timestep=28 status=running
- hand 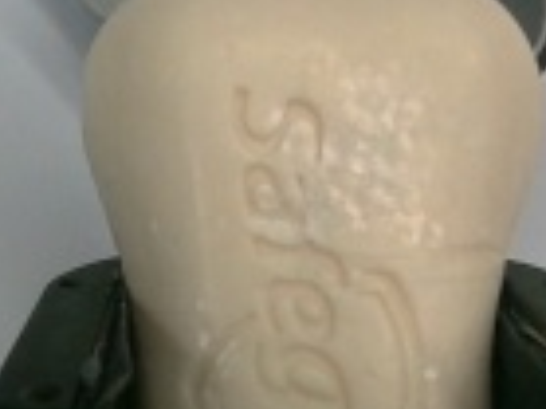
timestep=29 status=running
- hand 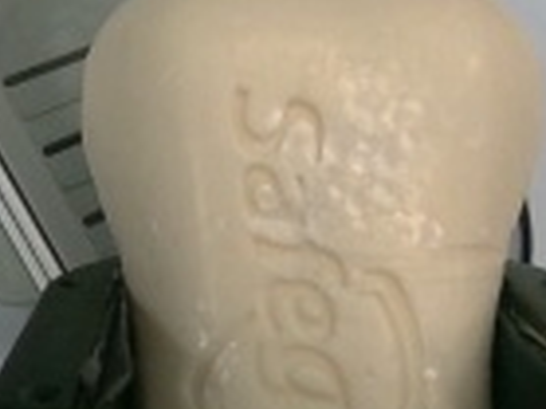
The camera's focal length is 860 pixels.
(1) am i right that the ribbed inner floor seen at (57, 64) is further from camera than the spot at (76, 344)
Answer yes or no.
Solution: yes
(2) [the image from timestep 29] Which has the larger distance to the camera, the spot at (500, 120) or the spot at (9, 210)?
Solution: the spot at (9, 210)
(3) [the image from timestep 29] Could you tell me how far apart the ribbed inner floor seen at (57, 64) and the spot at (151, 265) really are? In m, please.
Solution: 0.100 meters
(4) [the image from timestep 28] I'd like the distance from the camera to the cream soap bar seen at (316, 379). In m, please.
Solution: 0.079 meters
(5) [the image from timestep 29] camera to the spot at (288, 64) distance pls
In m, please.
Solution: 0.083 meters
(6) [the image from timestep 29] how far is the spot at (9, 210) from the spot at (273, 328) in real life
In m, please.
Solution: 0.088 meters
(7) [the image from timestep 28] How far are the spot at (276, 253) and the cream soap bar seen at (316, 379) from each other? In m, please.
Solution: 0.012 meters
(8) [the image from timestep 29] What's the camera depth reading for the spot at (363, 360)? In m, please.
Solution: 0.080 meters
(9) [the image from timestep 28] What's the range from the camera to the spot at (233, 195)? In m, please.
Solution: 0.081 meters
